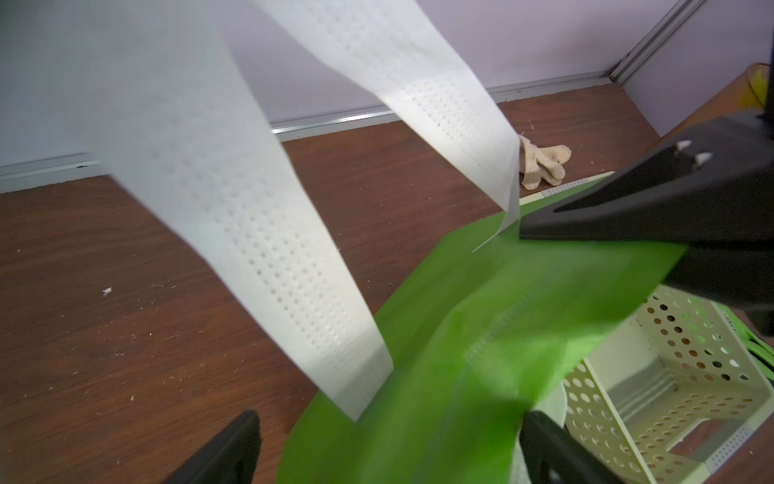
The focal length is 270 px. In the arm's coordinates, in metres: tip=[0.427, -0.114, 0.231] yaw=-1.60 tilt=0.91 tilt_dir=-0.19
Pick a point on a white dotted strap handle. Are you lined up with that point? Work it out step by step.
White dotted strap handle: pixel (251, 234)
Where the gripper would land if lowered straight down: (348, 401)
Error right in the image ~ -0.040 m
Error up in the image ~ 0.038 m
Image right, in the arm's axes = (cos(yaw), sin(yaw)) = (cos(-1.60), sin(-1.60)) = (-0.029, -1.000)
Image up, in the arm's axes = (-sin(yaw), cos(yaw)) = (1.000, -0.029)
Move = error right * image right + error up * image up = -0.040 * (-0.029, -1.000) + 0.038 * (1.000, -0.029) = (0.039, 0.039) m
Target = tip + move = (0.427, -0.114) + (0.039, 0.039) = (0.466, -0.075) m
Distance to move = sqrt(0.039**2 + 0.039**2) = 0.055 m
Lined up (within 0.02 m)? 0.055 >= 0.02, so no
